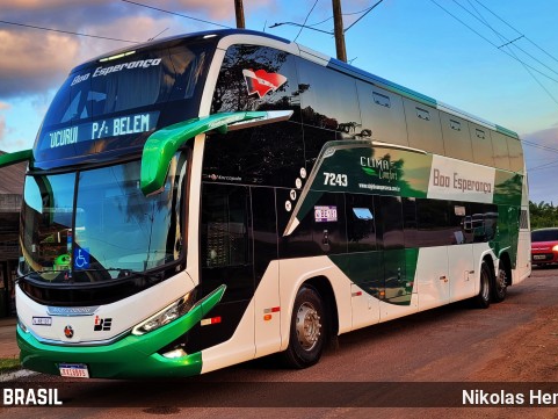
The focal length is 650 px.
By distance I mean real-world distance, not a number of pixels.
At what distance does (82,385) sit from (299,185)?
389 cm

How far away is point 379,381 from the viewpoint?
764cm

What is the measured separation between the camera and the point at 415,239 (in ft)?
38.0

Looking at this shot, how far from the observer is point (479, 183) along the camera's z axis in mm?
14815

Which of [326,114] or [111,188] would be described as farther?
[326,114]

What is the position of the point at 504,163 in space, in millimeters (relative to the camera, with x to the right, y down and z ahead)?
(5707, -1178, 16652)

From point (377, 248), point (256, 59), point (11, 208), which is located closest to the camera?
point (256, 59)

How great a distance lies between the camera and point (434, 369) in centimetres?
819

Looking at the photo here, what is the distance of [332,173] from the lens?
30.7 feet

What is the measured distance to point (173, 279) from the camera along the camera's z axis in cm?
653

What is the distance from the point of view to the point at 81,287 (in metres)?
6.63

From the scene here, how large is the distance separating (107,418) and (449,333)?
6564mm

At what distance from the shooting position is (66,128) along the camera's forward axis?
25.0 feet

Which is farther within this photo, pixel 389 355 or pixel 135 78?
pixel 389 355

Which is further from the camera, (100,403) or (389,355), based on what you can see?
(389,355)

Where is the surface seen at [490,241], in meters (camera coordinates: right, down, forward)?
(4.87, 0.75, 15.13)

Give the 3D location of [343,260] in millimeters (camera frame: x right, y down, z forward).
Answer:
(939, 739, 9419)

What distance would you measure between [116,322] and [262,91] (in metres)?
3.41

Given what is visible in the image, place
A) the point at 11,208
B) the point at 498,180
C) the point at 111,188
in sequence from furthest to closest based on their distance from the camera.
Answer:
the point at 498,180, the point at 11,208, the point at 111,188

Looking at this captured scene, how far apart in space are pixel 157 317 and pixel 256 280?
5.00 feet

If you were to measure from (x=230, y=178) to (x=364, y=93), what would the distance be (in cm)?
409

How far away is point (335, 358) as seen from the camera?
931 centimetres

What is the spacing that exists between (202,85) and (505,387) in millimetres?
4693
